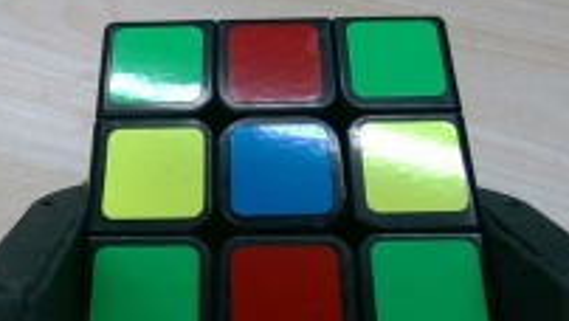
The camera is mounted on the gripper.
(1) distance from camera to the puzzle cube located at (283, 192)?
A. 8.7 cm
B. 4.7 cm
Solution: A.
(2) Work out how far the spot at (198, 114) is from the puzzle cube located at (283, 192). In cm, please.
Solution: 1.8 cm
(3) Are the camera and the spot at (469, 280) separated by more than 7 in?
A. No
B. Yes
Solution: A.
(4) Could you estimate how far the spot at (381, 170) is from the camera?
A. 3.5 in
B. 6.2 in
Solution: A.
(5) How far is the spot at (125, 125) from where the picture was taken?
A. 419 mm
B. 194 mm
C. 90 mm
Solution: C.
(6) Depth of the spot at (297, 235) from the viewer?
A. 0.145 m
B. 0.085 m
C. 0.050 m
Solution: B.
